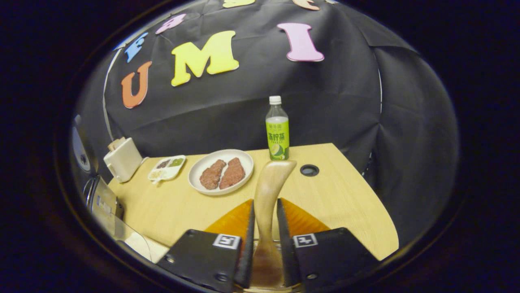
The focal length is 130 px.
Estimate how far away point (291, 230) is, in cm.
7.9
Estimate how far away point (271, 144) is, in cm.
38.4
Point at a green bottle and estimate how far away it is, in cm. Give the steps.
Pixel: (277, 118)
Edges: (266, 128), (288, 127)
Size in pixels = √((288 - 266)² + (128 - 127)²) = 22 px
Actual size ≈ 6.1 cm
Depth = focal length × actual size / size in pixels = 130 × 6.1 / 22 = 36.0 cm
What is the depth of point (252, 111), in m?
0.579
